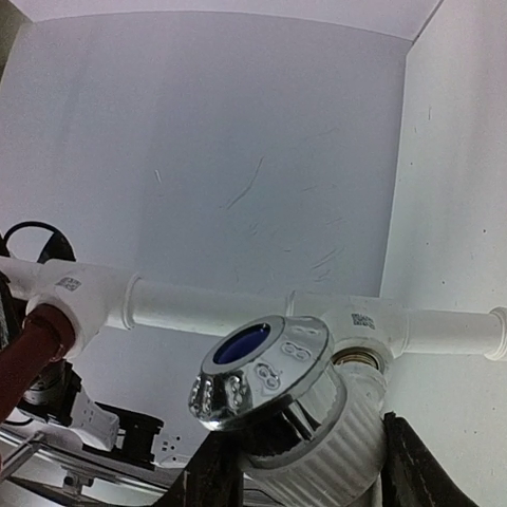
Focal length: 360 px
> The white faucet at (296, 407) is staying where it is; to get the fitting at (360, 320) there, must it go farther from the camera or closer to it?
Closer
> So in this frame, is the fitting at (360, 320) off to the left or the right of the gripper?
Right
